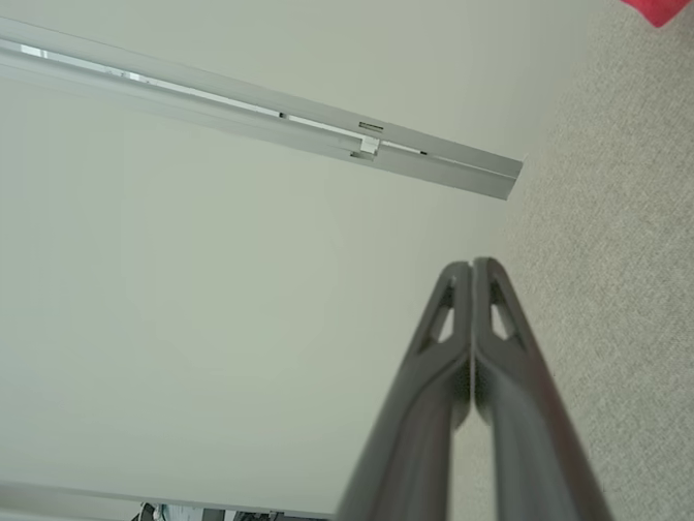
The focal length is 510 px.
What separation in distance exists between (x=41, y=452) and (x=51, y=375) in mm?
268

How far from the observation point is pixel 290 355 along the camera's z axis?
3.517ft

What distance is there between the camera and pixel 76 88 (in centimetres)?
78.5

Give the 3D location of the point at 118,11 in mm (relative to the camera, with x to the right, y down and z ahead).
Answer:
(-297, -328, 717)

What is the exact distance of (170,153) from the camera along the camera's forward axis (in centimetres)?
83.7

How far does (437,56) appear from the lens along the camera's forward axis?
68.9 centimetres

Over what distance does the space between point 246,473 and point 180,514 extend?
0.855ft

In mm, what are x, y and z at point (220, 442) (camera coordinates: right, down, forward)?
(-277, 411, 1251)

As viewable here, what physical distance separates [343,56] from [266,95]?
0.417 ft

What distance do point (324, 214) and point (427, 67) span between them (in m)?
0.298

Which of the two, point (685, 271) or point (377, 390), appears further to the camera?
point (377, 390)

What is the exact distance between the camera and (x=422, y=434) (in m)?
0.069

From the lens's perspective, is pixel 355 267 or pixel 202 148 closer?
pixel 202 148

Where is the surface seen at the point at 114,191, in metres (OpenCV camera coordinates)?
(-0.363, -0.111, 0.889)

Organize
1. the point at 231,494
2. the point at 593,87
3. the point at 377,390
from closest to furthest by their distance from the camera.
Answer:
the point at 593,87 < the point at 377,390 < the point at 231,494

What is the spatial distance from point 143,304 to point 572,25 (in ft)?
2.859

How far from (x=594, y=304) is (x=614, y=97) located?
4.95 inches

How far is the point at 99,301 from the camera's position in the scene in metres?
1.031

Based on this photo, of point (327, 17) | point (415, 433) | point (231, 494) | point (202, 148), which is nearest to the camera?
point (415, 433)

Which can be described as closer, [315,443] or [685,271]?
[685,271]

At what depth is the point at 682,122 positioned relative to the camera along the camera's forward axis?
0.205 m

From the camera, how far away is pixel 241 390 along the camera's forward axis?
114.6 cm

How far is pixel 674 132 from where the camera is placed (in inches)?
8.25
